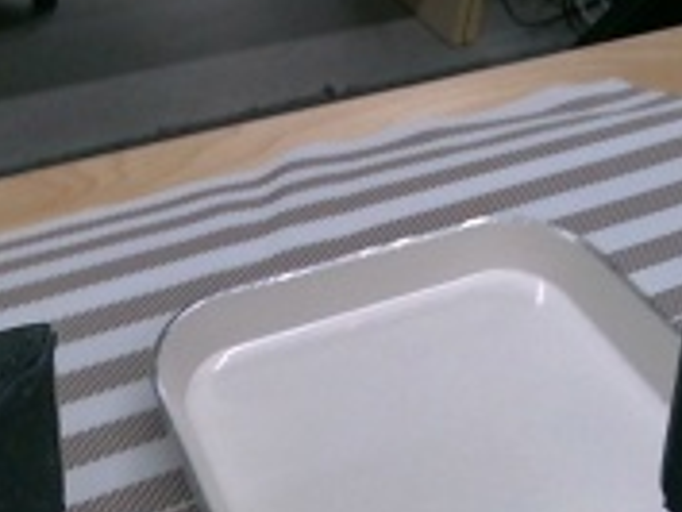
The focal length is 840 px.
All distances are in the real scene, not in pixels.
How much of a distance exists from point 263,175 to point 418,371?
0.135 m

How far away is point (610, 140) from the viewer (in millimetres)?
363

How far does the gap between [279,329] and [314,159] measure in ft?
0.384

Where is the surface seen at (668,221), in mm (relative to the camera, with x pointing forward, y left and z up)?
(326, -122, 12)

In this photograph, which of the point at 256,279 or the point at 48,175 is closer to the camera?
the point at 256,279

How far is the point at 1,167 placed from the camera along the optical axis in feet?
4.266

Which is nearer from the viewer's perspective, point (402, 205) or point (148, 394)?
point (148, 394)

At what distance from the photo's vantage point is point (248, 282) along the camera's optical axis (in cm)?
26.1

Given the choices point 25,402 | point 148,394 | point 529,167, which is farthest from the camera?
point 529,167

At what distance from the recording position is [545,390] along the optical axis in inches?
10.19

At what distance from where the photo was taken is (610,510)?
22.9 centimetres

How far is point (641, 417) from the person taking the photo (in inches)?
9.98

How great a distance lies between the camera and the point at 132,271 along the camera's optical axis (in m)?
0.285

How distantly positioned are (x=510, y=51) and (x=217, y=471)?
5.022ft

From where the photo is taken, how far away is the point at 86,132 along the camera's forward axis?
4.549 feet

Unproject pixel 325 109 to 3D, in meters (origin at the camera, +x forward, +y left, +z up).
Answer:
(0.410, 0.008, 0.070)

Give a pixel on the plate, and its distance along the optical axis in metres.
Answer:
(441,479), 0.232 metres

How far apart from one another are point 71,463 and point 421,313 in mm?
121
